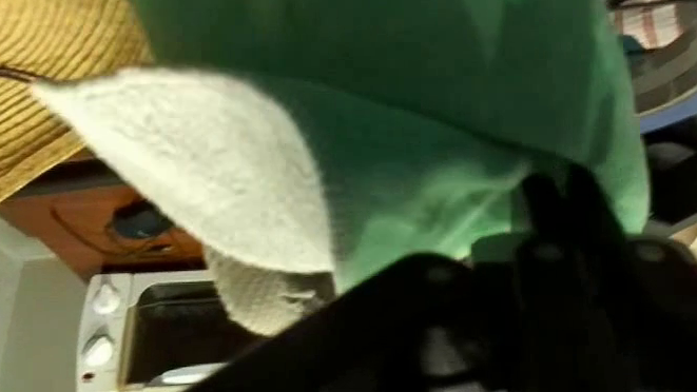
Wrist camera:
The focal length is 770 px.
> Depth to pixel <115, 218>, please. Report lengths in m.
about 1.074m
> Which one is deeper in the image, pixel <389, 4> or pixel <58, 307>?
pixel <58, 307>
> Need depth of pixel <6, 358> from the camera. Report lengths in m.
about 2.664m
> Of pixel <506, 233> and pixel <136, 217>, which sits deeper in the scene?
pixel <136, 217>
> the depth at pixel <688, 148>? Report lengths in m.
about 0.453m
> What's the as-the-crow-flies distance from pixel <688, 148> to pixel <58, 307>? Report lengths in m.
about 2.579m
